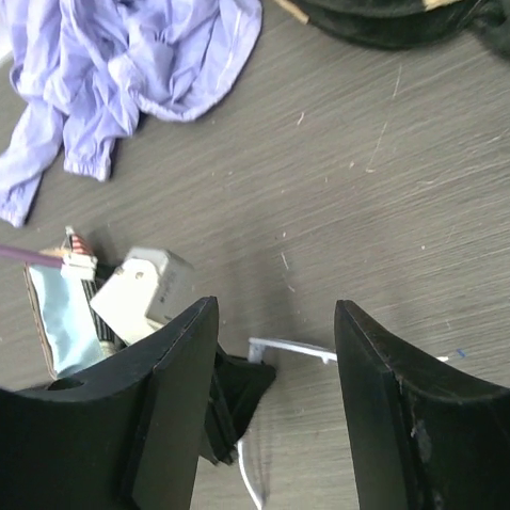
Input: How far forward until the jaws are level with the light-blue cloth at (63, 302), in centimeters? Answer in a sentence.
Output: The forward distance from the fingertips along the tool axis to the light-blue cloth at (63, 302) is 18.1cm.
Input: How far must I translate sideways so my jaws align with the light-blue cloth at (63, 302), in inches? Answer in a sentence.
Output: The off-center distance of the light-blue cloth at (63, 302) from the gripper centerline is 9.6in left.
